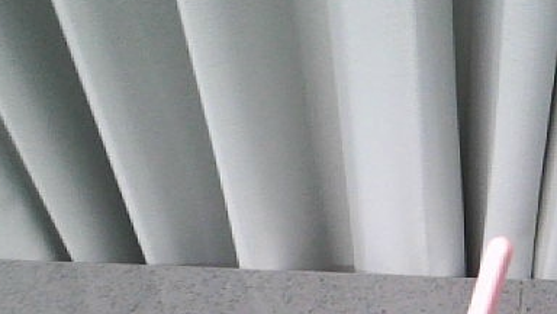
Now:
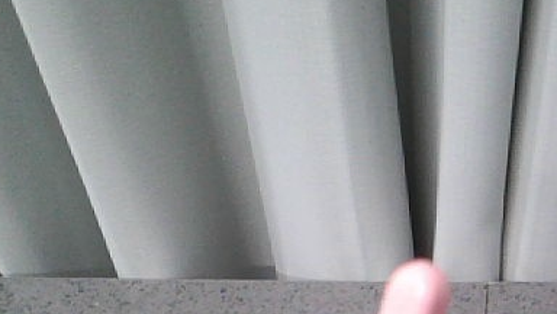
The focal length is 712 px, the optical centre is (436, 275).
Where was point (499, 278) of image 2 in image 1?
[531, 276]
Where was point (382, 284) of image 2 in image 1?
[442, 277]
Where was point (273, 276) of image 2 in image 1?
[357, 271]
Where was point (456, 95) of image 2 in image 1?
[504, 139]
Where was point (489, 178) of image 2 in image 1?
[526, 200]
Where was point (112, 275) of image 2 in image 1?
[236, 266]
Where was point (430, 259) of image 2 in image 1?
[478, 260]
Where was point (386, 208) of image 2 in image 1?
[447, 220]
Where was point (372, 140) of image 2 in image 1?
[440, 170]
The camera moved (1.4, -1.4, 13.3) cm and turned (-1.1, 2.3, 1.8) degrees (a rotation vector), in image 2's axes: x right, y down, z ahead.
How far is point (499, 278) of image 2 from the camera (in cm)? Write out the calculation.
Match in image 1: (531, 276)
Lens distortion: small
With the camera's turn undone = (531, 276) rotated by (1.1, -2.3, -1.8) degrees = (502, 260)
Parallax in y = 260 − 278 = -18 px
Pixels from centre = 260 − 275 = -15 px
Depth = (focal length × move down − pixels from centre × move ahead) / parallax = (712 × (-1.4) − (-15) × 13.3) / (-18) = (-996.8 − (-199.5)) / (-18) = -797.3 / (-18) = 44.3 cm
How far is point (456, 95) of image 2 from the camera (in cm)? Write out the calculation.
Match in image 1: (504, 139)
Lens distortion: small
With the camera's turn undone = (504, 139) rotated by (1.1, -2.3, -1.8) degrees = (471, 124)
Parallax in y = 124 − 95 = 29 px
Pixels from centre = 124 − 275 = -151 px
Depth = (focal length × move down − pixels from centre × move ahead) / parallax = (712 × (-1.4) − (-151) × 13.3) / 29 = (-996.8 − (-2008.3)) / 29 = 1011.5 / 29 = 34.9 cm
